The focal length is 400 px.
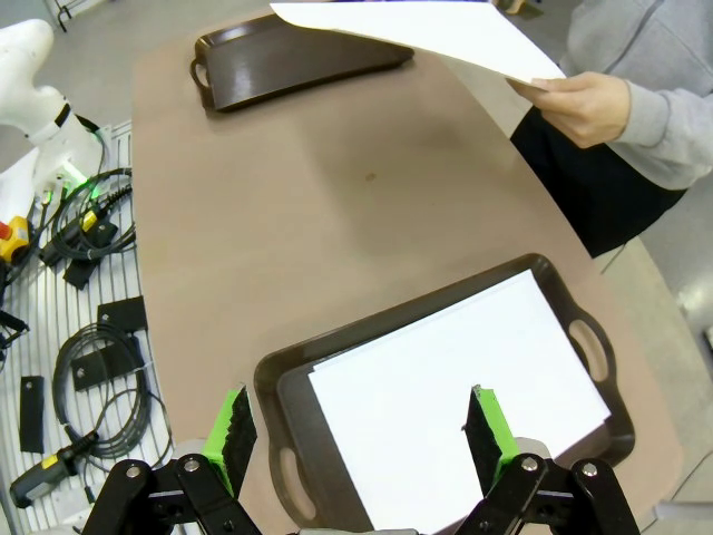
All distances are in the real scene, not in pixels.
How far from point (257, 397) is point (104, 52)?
10.697 ft

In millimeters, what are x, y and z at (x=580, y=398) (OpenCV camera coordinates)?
(271, 145, 426)

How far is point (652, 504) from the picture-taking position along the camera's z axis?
36.4 cm

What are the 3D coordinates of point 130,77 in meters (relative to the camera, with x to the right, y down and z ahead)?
(-1.509, -1.338, 2.119)

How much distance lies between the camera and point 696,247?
5.041 ft

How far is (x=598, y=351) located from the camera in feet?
1.455

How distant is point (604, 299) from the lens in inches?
19.05

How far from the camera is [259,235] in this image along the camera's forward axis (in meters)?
0.534

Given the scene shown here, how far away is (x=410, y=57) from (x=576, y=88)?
0.402 meters

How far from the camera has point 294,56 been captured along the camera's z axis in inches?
27.30

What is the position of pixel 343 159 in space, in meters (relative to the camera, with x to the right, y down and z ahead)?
(-0.023, -0.179, 0.584)

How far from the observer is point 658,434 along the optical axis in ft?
1.314

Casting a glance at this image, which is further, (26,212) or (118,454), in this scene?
(26,212)

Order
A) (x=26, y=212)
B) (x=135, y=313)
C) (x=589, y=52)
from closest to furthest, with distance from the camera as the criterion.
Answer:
(x=589, y=52) → (x=135, y=313) → (x=26, y=212)

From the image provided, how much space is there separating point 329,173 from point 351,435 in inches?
14.26

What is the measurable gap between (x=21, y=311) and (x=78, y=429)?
31.0cm

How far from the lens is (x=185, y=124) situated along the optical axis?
0.633 metres

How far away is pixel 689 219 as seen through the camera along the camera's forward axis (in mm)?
1608

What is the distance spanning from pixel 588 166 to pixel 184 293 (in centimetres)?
69.1

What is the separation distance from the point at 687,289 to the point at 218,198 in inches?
77.62

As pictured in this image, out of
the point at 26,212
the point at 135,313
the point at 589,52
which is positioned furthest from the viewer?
the point at 26,212

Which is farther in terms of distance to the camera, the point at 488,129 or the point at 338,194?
the point at 488,129

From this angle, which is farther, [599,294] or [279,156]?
[279,156]
